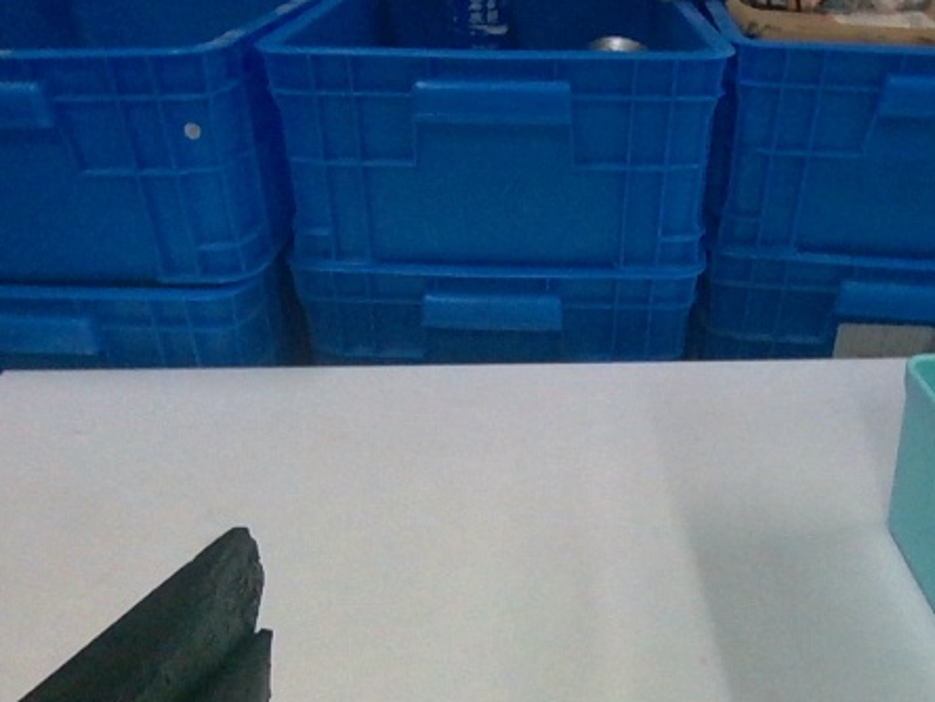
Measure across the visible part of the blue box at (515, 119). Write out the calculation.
Actual size ≈ 29.1 cm
Endpoints: (284, 119), (711, 119)
Size in the image = 711 - 284 = 427 px
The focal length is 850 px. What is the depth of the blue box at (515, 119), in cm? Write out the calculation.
Distance = focal length · actual size / size in the image = 850 · 29.1 / 427 = 57.9 cm
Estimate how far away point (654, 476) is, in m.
0.51
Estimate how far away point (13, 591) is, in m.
0.43
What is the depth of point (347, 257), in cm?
63.3
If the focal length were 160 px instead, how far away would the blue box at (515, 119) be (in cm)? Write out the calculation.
Distance = focal length · actual size / size in the image = 160 · 29.1 / 427 = 10.9 cm
